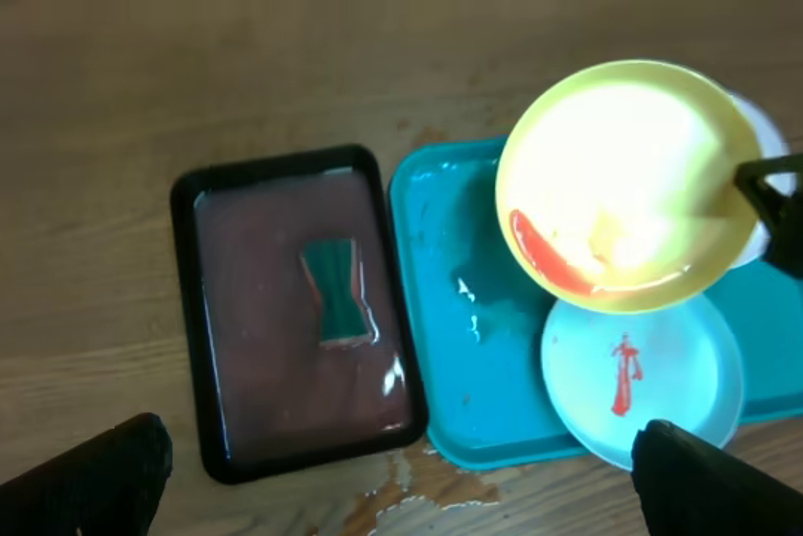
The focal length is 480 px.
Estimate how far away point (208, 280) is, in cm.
44.3
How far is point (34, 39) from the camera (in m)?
0.484
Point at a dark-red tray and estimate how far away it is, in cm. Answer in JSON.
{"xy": [246, 389], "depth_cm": 42.7}
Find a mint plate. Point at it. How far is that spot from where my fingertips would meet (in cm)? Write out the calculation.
Where the fingertips would meet: pixel (396, 440), depth ≈ 9.5 cm
Mint plate: pixel (644, 378), depth ≈ 44.5 cm
Forward = object depth - fingertip depth = 44.5 - 9.5 = 35.0 cm
Right of the fingertips ≈ 22.6 cm
Down from the fingertips ≈ 6.7 cm
Straight-line distance = √(forward² + right² + down²) = √(35.0² + 22.6² + 6.7²) = 42.2 cm
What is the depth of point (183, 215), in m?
0.443
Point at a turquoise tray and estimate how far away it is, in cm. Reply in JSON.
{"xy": [443, 311], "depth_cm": 45.5}
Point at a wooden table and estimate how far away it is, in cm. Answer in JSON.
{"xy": [58, 177], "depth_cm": 45.8}
